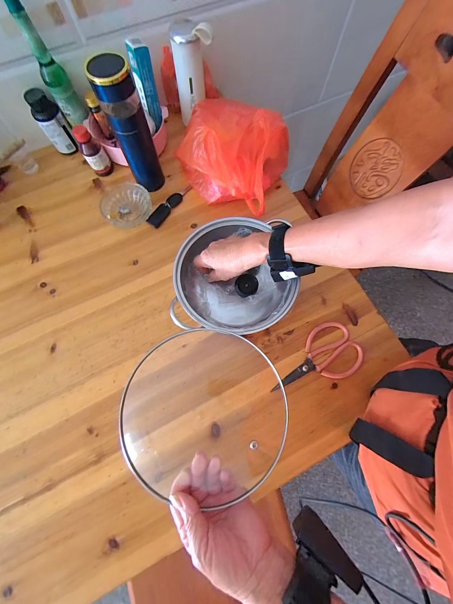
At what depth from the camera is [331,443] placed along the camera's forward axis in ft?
1.327

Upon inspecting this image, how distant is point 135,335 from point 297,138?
1079 millimetres

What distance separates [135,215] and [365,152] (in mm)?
652

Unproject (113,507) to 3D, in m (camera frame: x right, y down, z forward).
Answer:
(-0.178, 0.322, 0.378)

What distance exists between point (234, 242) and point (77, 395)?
0.384 metres

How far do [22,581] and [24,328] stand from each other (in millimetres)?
383

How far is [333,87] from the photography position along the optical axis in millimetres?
875

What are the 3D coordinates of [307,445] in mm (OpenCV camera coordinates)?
(134, 239, 401)

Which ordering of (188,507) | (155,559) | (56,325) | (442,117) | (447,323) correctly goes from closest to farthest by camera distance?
(188,507), (155,559), (56,325), (442,117), (447,323)

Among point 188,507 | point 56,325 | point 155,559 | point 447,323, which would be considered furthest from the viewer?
point 447,323

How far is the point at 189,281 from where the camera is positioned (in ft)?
1.551

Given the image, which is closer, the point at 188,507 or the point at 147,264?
the point at 188,507

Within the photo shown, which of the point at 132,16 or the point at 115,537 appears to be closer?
the point at 115,537

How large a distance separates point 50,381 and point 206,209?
458 mm

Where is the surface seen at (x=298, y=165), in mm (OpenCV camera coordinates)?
(359, -678, 1193)

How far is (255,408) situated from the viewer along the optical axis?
1.368 ft

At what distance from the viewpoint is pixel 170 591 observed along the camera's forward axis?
67.9cm

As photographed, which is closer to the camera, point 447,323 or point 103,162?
point 103,162

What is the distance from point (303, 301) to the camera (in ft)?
1.567

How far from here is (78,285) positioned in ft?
1.594

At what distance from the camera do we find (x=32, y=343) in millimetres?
453

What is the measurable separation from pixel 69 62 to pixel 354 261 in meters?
0.651

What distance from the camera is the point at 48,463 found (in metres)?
0.397
